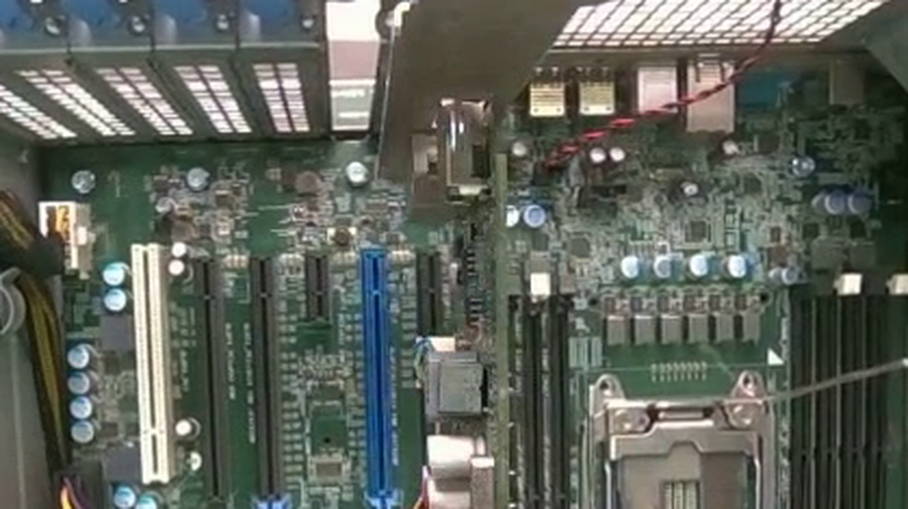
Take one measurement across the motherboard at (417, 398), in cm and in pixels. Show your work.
Physical span ≈ 31.5 cm
Edge pixels: (69, 393), (899, 406)
Span in the image = √((899 - 69)² + (406 - 393)²) = 830 px
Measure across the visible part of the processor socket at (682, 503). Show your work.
Physical span ≈ 7.6 cm
Edge pixels: (581, 507), (773, 501)
Span in the image = √((773 - 581)² + (507 - 501)²) = 192 px
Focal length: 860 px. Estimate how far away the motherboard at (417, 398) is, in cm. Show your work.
Distance from the camera = focal length × physical span / span in the image = 860 × 31.5 / 830 = 32.6 cm
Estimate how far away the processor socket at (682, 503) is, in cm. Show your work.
Distance from the camera = focal length × physical span / span in the image = 860 × 7.6 / 192 = 34.0 cm
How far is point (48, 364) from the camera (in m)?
0.300
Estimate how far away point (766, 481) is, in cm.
32.8
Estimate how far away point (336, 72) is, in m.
0.235
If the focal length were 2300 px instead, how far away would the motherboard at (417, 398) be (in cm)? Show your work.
Distance from the camera = focal length × physical span / span in the image = 2300 × 31.5 / 830 = 87.3 cm
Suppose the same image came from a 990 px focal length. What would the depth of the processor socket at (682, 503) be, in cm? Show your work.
Distance from the camera = focal length × physical span / span in the image = 990 × 7.6 / 192 = 39.2 cm
